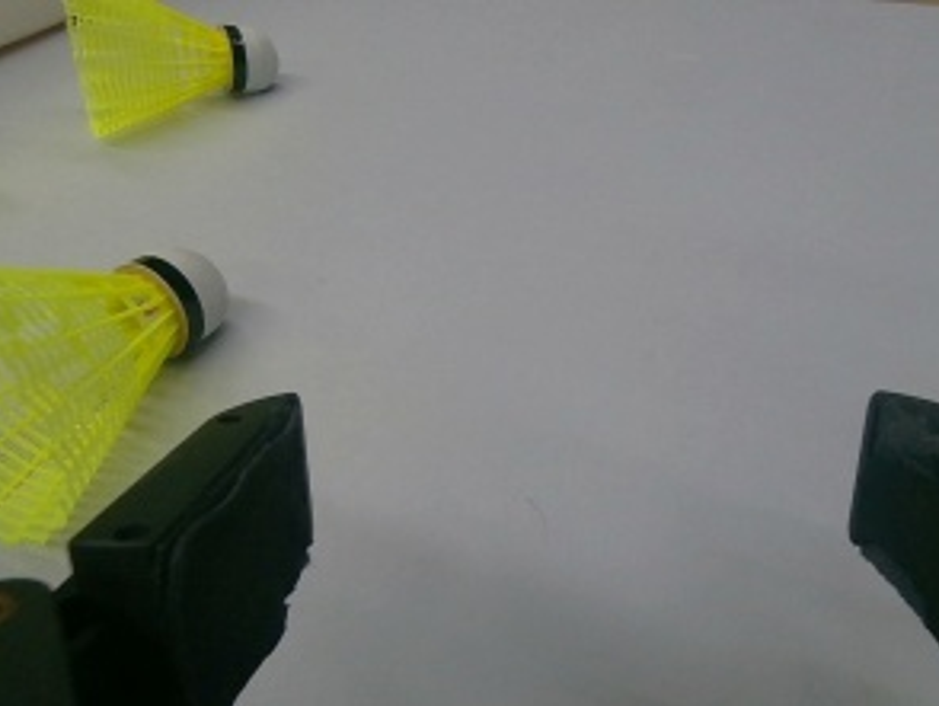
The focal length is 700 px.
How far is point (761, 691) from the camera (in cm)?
12.4
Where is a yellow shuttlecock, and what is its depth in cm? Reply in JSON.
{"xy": [11, 407], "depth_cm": 17.0}
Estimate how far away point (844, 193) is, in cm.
24.1
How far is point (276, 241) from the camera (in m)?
0.23
